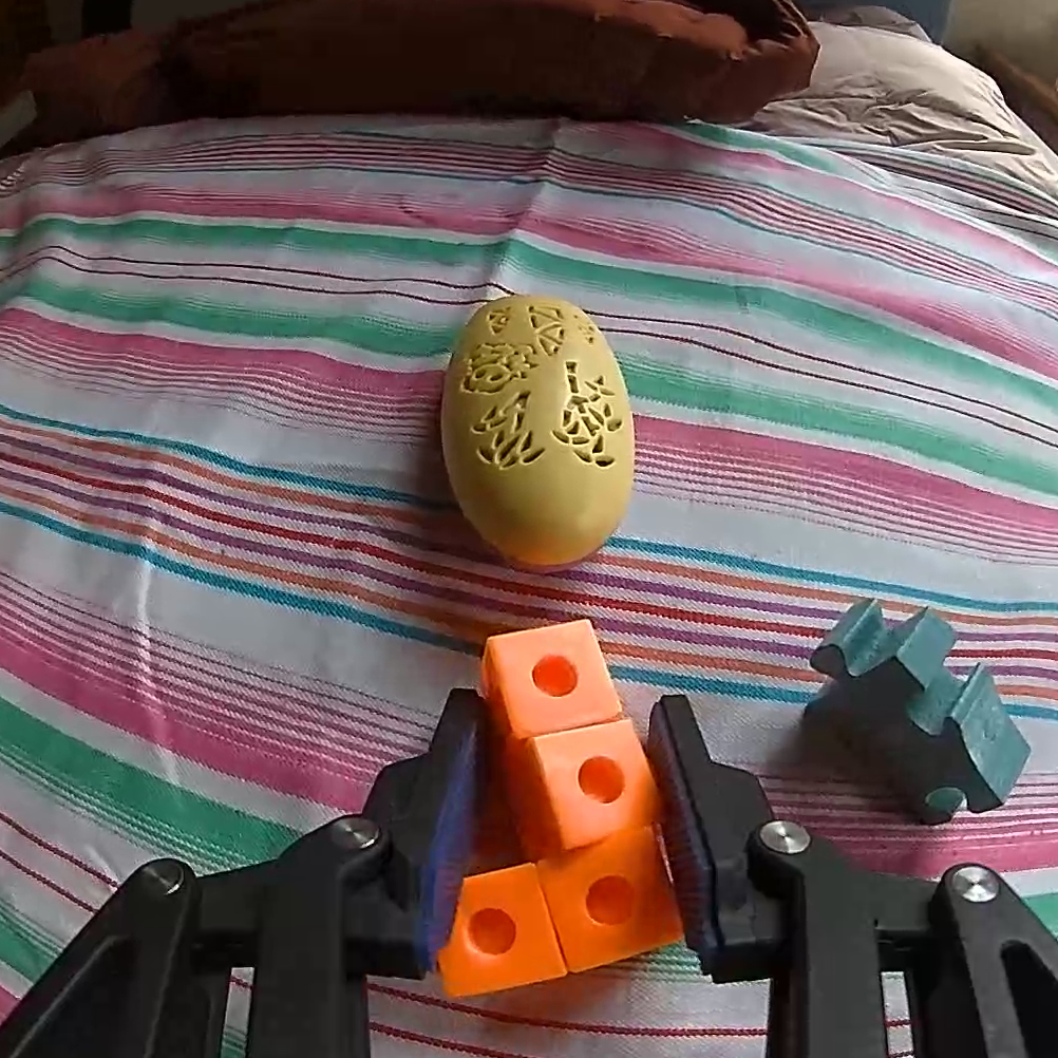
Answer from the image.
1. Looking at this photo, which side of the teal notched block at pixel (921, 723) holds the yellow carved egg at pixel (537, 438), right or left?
Left.
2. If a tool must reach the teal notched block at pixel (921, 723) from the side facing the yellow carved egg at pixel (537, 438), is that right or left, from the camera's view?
Left.
